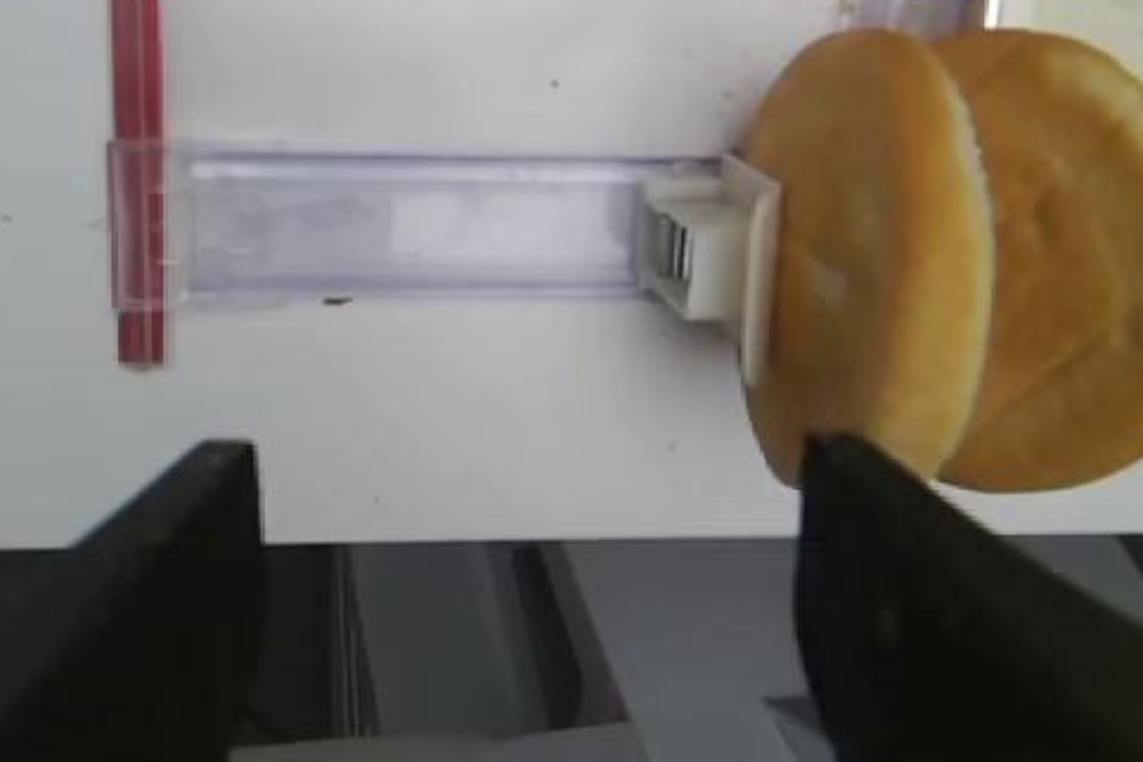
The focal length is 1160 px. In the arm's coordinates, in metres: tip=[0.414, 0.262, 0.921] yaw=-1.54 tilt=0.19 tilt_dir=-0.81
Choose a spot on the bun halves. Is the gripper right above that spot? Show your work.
Bun halves: pixel (973, 287)
Where the gripper would land: (427, 212)
Offset right in the image ≈ 0.080 m
Offset up in the image ≈ 0.006 m, ignoring height (the point only appears below the landing spot because of the viewpoint)
Image right, in the arm's axes = (cos(yaw), sin(yaw)) = (cos(-1.54), sin(-1.54)) = (0.031, -1.000)
Image up, in the arm's axes = (-sin(yaw), cos(yaw)) = (1.000, 0.031)
Move = offset right · image right + offset up · image up = 0.080 · (0.031, -1.000) + 0.006 · (1.000, 0.031) = (0.008, -0.080) m
Goal = tip + move = (0.414, 0.262) + (0.008, -0.080) = (0.422, 0.182) m
Length of the move = √(0.008² + (-0.080)²) = 0.080 m
Lined up (within 0.02 m)? 0.080 ≥ 0.02, so no
